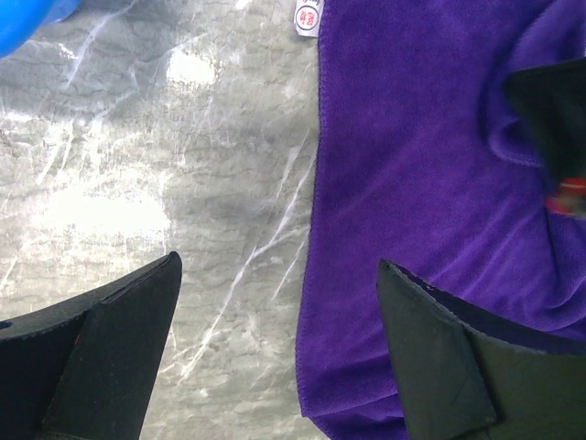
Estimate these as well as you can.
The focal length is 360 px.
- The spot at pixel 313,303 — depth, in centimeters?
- 26 cm
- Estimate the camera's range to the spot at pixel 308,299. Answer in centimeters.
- 26 cm
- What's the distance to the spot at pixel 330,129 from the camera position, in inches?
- 9 in
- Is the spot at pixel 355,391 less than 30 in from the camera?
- yep
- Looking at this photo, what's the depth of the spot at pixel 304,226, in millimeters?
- 246 mm
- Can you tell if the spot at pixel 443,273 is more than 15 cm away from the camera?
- yep
